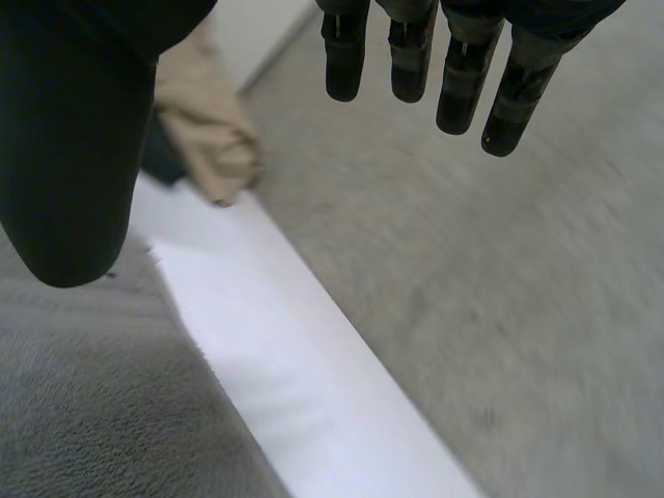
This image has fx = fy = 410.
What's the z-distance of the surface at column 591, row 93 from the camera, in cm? 58.2 cm
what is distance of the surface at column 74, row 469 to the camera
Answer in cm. 17.9 cm
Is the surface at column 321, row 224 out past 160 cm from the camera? No
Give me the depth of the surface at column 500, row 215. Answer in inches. 23.7 in
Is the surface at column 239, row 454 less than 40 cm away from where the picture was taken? Yes
